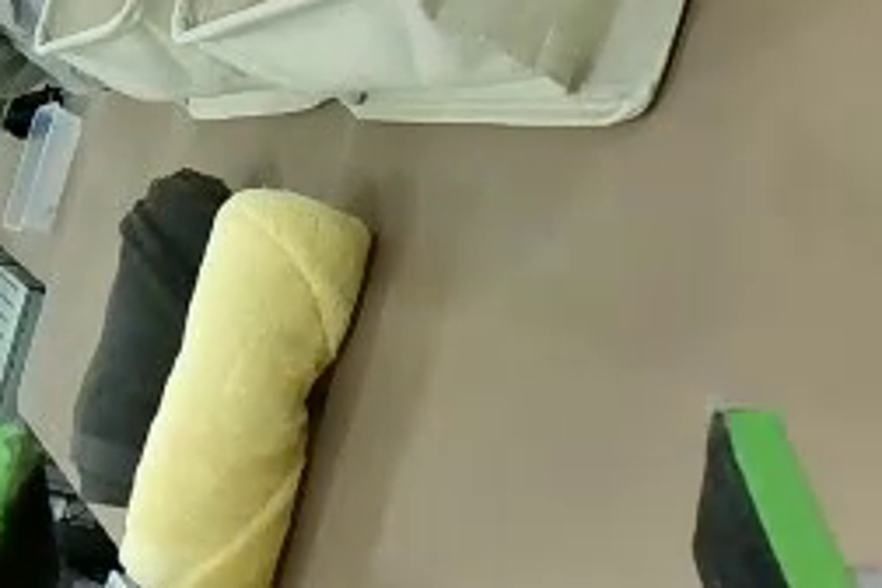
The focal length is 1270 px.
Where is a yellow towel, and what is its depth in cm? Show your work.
Location: (281, 271)
Edges: (165, 385), (306, 427)
Size in the image = √((306 - 165)² + (427 - 385)²) = 147 px
Actual size ≈ 7.3 cm
Depth = focal length · actual size / size in the image = 1270 · 7.3 / 147 = 63.1 cm
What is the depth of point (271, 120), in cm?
82.7
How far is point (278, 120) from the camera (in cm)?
81.9
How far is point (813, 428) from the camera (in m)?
0.357
